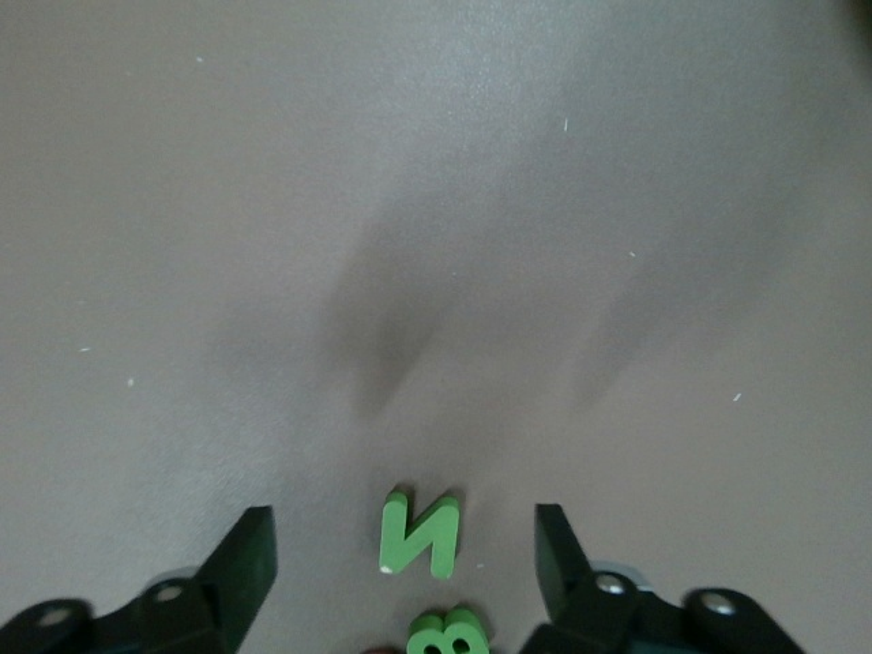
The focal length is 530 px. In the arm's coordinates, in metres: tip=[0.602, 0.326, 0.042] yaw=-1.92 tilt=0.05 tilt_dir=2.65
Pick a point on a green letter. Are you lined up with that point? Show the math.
Green letter: at (438, 527)
Where the gripper would land: (411, 461)
Offset right in the picture ≈ 0.010 m
Offset up in the picture ≈ -0.026 m
Picture right, in the arm's axes = (cos(yaw), sin(yaw)) = (cos(-1.92), sin(-1.92)) = (-0.342, -0.940)
Picture up, in the arm's axes = (-sin(yaw), cos(yaw)) = (0.940, -0.342)
Move = offset right * picture right + offset up * picture up = 0.010 * (-0.342, -0.940) + (-0.026) * (0.940, -0.342) = (-0.028, -0.001) m
Target = tip + move = (0.602, 0.326) + (-0.028, -0.001) = (0.574, 0.325) m
Distance to move = sqrt((-0.028)^2 + (-0.001)^2) = 0.028 m
Lined up (within 0.02 m)? 0.028 >= 0.02, so no
